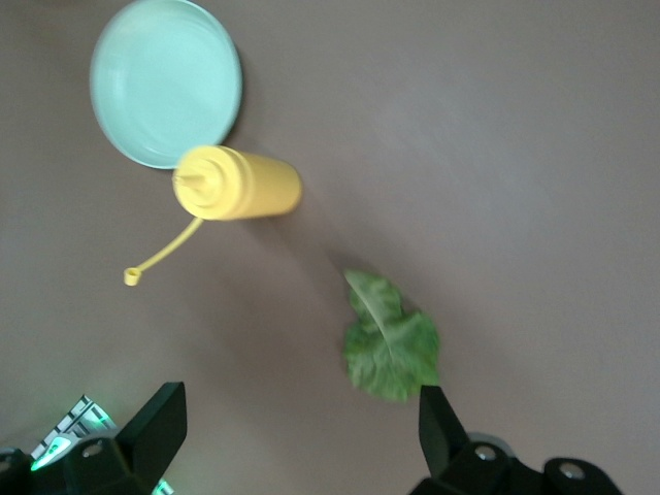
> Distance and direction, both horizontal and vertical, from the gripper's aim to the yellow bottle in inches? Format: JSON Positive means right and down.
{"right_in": -2.4, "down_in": -3.6}
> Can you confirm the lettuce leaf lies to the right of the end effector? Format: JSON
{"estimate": true}
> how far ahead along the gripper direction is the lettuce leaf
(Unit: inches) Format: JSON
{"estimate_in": 11.3}
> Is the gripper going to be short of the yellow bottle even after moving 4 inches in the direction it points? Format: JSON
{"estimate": true}
